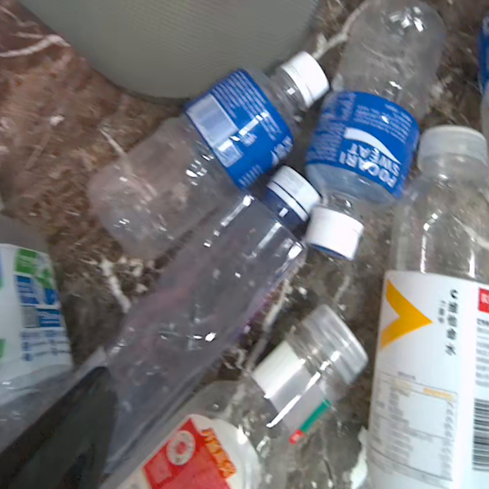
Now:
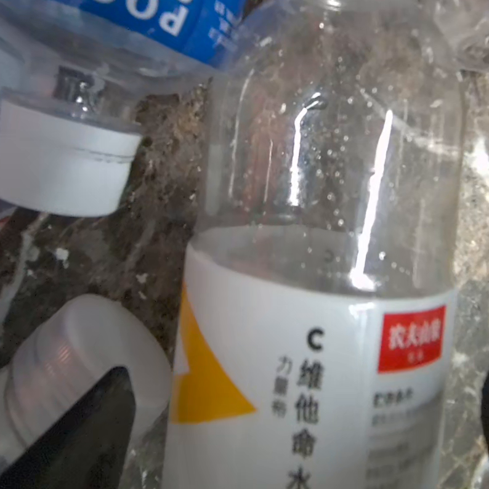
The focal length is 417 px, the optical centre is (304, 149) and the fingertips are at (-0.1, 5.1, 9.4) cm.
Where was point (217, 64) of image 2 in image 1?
[400, 199]
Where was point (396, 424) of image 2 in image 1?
[487, 335]
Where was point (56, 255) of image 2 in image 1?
[300, 291]
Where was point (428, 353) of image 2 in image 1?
out of view
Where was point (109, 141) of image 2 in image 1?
[354, 224]
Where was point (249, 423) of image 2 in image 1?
[428, 327]
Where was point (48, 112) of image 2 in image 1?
[333, 210]
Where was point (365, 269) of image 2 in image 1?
[469, 274]
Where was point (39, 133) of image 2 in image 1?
[331, 219]
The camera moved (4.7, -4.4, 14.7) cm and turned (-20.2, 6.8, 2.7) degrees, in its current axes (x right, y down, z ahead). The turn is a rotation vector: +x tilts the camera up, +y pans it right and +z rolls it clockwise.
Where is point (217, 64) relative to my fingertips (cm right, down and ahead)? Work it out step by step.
Match in image 1: (400, 199)
Lens distortion: small
With the camera's turn undone = (400, 199) rotated by (20.2, -6.8, -2.7) degrees = (349, 47)
Parallax in x = 349 - 217 = 132 px
Pixels from centre = 349 - 304 = 45 px
Depth = (focal length * move right - pixels from centre * move ahead) / parallax = (417 * 4.7 - 45 * 14.7) / 132 = (1959.9 - 661.5) / 132 = 1298.4 / 132 = 9.8 cm
Right of the camera = (x - centre x) * depth / focal length = (217 - 304) * 9.8 / 417 = -2.0 cm
Down from the camera = (y - centre y) * depth / focal length = (64 - 149) * 9.8 / 417 = -2.0 cm
Offset = (right, down, depth) - fingertips = (-2.0, -2.0, 9.8) - (-0.1, 5.1, 9.4) = (-1.9, -7.1, 0.4) cm
Is that point where the fingertips would close? no
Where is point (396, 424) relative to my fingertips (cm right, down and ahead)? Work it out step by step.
Match in image 1: (487, 335)
Lens distortion: small
With the camera's turn undone = (487, 335) rotated by (20.2, -6.8, -2.7) degrees = (423, 166)
Parallax in y = 166 - 424 = -258 px
Pixels from centre = 166 - 149 = 17 px
Depth = (focal length * move down - pixels from centre * move ahead) / parallax = (417 * (-4.4) - 17 * 14.7) / (-258) = (-1834.8 - 249.9) / (-258) = -2084.7 / (-258) = 8.1 cm
Right of the camera: about 1.8 cm
Down from the camera: about 5.0 cm
Offset = (right, down, depth) - fingertips = (1.8, 5.0, 8.1) - (-0.1, 5.1, 9.4) = (1.9, -0.1, -1.3) cm
Is that point where the fingertips would close? yes
